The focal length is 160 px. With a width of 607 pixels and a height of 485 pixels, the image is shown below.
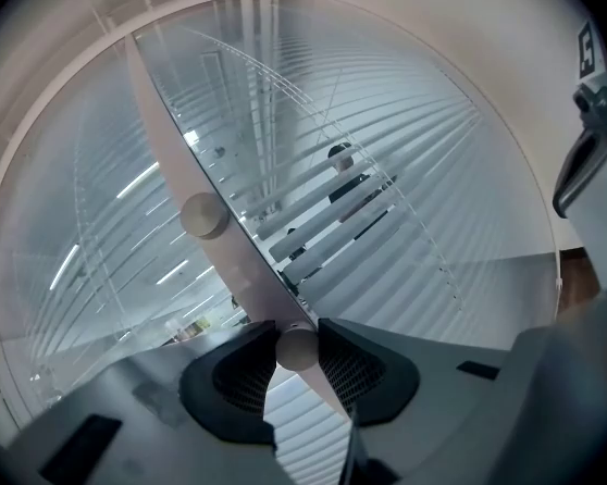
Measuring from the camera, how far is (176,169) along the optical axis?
105 mm

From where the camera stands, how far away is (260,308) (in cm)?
10.2

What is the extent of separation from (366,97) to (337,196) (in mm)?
195

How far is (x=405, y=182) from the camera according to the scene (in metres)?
0.173

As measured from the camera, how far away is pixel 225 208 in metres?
0.104

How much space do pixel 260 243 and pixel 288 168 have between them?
0.076m

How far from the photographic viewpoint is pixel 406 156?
7.19 inches

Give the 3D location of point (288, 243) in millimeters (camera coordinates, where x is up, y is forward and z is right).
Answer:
(0, 131, -12)

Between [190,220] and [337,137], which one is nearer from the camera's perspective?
[190,220]

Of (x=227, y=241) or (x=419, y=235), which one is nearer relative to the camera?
(x=227, y=241)

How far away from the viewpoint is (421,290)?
0.153 metres

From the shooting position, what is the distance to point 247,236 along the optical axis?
4.35 inches

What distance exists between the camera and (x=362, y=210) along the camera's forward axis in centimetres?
15.5

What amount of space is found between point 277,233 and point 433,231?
17.9 cm

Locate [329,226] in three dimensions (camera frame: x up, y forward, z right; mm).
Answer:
(14, 145, 23)

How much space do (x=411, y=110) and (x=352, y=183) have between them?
0.228 m

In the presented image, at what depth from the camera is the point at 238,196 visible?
129 mm

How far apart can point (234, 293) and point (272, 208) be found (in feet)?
0.243

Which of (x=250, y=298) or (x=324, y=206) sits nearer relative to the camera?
(x=250, y=298)

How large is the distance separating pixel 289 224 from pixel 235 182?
0.201 ft

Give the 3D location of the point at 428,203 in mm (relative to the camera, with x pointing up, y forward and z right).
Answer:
(47, 174, 153)
